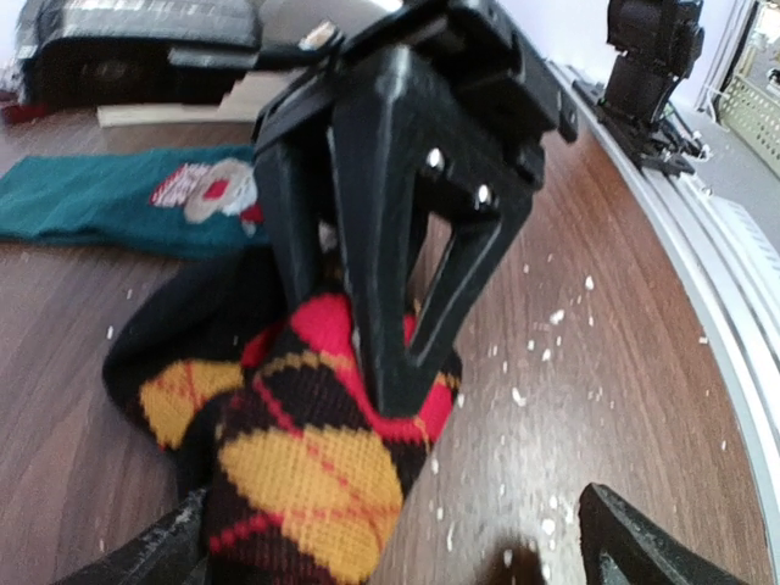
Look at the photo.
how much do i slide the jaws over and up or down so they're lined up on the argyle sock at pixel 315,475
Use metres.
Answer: left 0.018, up 0.025
